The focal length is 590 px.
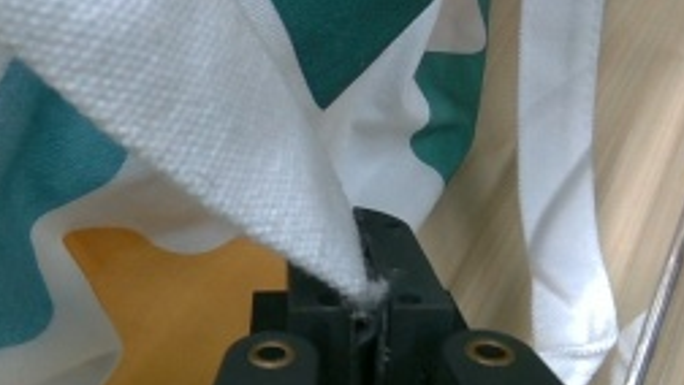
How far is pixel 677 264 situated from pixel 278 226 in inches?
7.10

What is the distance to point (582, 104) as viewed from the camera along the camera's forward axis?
0.21 meters

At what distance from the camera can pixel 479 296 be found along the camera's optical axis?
20.7cm

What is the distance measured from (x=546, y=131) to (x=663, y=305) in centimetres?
7.0

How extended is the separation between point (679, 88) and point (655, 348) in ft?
0.38

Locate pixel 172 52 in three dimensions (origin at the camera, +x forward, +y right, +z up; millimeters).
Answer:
(63, -18, 15)

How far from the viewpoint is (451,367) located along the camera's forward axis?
0.223 ft

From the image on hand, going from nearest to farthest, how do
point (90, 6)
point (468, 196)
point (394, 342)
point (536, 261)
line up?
point (90, 6)
point (394, 342)
point (536, 261)
point (468, 196)

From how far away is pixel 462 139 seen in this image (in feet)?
0.76

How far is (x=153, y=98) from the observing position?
2.48 inches

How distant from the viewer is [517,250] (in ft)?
0.71

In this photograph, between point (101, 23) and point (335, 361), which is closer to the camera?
point (101, 23)

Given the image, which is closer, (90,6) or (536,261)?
(90,6)

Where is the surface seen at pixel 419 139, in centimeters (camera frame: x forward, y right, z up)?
(22.1, 2.8, 1.9)

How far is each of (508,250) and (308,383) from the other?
0.540 ft

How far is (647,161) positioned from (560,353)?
90 mm

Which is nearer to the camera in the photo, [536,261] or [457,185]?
[536,261]

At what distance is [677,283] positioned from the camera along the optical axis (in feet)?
0.68

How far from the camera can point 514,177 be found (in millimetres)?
234

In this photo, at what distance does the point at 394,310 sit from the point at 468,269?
140 mm

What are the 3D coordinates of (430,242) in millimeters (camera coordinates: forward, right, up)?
(221, 32, -19)

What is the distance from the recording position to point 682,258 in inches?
8.31

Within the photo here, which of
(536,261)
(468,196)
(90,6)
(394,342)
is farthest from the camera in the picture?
(468,196)
